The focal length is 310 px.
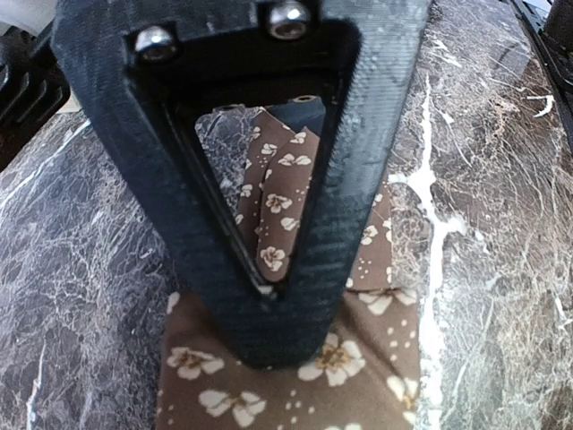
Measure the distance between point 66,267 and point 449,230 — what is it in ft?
0.600

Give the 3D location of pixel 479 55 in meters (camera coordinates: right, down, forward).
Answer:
(0.173, -0.139, 0.201)

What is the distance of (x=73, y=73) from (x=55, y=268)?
130 millimetres

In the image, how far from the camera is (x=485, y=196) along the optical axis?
0.427ft

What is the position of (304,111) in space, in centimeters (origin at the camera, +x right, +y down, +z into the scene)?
(1.3, -5.3, 15.0)

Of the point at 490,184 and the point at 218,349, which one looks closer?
the point at 218,349

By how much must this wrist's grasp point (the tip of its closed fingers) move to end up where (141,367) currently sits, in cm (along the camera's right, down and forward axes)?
(-5.7, 0.5, 1.0)

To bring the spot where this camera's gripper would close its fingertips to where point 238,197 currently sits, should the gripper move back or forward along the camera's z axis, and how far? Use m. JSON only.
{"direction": "forward", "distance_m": 0.047}

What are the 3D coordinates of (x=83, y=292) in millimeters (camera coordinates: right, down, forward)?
(-90, 35, 119)

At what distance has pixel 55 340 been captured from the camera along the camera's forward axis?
10.7 centimetres

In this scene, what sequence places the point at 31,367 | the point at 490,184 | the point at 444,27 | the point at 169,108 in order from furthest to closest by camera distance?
the point at 444,27 → the point at 490,184 → the point at 31,367 → the point at 169,108

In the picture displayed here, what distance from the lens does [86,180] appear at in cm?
15.4

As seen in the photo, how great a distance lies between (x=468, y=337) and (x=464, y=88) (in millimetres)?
166

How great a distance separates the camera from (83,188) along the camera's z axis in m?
0.151

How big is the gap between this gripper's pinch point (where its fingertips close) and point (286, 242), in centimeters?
5.1

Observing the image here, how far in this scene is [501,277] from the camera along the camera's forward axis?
0.109 meters

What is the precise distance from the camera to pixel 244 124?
163 millimetres

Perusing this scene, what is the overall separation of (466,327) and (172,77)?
12.7 cm

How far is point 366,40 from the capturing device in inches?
1.50

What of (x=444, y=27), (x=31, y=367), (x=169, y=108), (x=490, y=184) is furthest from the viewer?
(x=444, y=27)

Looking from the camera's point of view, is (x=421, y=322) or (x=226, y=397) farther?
(x=421, y=322)

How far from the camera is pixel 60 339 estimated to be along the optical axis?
10.8cm

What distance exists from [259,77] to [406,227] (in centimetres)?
9.5

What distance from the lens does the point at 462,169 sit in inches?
5.49

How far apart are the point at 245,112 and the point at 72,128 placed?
0.434 feet

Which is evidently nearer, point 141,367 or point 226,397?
point 226,397

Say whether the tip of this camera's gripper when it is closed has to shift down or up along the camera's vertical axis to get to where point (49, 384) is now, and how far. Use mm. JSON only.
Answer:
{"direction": "down", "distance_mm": 22}
